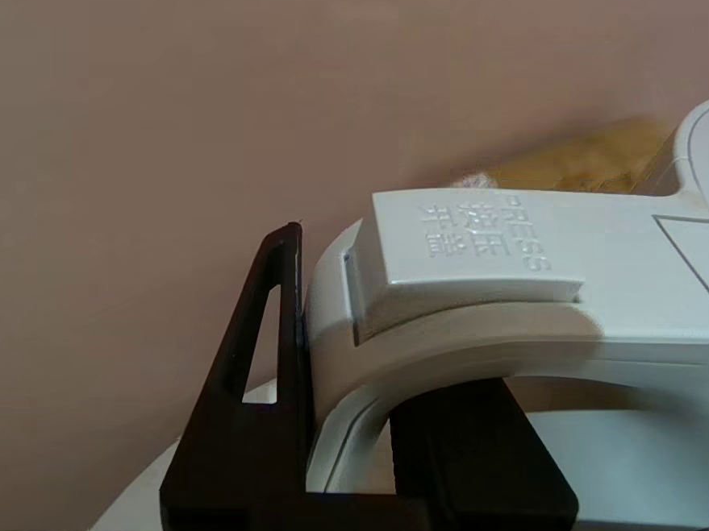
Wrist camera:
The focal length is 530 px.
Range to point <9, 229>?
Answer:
26.9 cm
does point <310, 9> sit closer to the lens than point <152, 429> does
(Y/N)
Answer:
Y
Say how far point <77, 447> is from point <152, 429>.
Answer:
6.7 cm
